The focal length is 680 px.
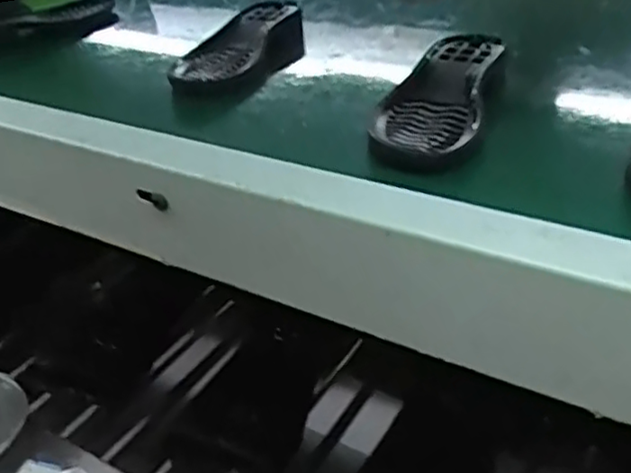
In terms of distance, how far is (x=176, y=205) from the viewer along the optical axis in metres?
0.454

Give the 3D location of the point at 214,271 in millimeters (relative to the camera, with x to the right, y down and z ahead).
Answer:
(-68, 23, 456)

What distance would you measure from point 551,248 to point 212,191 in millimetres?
202

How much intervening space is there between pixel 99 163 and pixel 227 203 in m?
0.116

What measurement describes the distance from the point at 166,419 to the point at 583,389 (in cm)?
48.2

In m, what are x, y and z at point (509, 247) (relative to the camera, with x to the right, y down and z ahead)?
(0.093, 0.005, 0.324)

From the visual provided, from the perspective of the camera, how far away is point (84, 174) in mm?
495

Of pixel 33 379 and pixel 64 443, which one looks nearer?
pixel 64 443

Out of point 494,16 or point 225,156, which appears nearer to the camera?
point 225,156

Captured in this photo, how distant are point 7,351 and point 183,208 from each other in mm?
601

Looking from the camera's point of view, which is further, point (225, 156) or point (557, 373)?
point (225, 156)

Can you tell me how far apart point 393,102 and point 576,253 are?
229mm

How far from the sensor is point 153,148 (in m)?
0.470

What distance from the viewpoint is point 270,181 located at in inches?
18.30

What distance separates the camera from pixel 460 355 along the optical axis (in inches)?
14.57

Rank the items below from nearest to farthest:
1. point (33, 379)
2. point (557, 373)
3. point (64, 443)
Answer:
point (557, 373) < point (64, 443) < point (33, 379)

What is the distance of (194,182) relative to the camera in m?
0.422

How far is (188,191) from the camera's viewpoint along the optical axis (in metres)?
0.435

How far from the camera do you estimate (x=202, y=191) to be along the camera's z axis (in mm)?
422

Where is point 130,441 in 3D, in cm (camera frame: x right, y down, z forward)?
(-19.5, 21.6, 71.4)

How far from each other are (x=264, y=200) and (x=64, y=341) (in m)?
0.605

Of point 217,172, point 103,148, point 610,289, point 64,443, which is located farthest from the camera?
point 64,443

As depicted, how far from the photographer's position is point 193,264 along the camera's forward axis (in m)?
0.467
